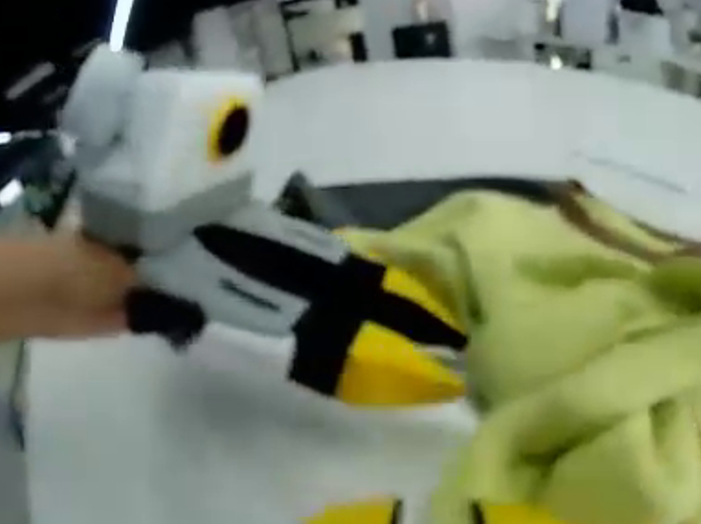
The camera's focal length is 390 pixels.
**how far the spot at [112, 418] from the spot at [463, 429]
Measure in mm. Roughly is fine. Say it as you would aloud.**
Two hundred fifteen millimetres.

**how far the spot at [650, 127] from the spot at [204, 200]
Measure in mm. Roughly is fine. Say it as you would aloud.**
Five hundred fifty-six millimetres.

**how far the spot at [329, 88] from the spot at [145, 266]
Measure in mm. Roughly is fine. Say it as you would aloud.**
Nine hundred sixty-six millimetres.

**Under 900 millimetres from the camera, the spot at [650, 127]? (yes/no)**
Yes.

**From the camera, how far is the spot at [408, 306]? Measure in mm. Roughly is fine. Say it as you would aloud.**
One hundred sixty-one millimetres.

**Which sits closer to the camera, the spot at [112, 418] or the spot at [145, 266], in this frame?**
The spot at [145, 266].

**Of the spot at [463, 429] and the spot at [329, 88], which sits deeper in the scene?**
The spot at [329, 88].

